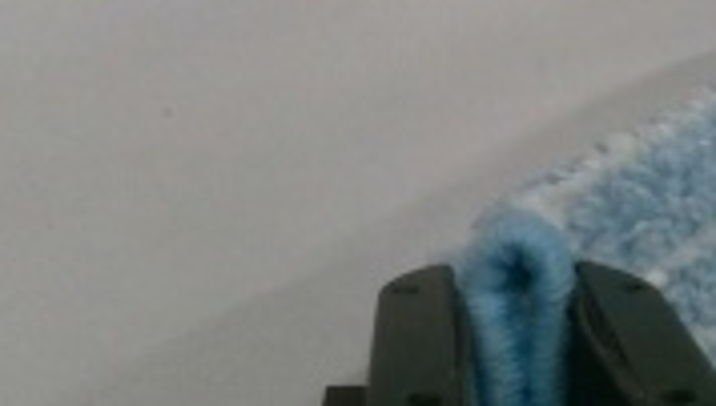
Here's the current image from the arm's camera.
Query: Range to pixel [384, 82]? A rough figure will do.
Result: approximately 14 centimeters
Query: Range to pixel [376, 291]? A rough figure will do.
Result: approximately 12 centimeters
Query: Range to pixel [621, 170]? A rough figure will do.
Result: approximately 10 centimeters
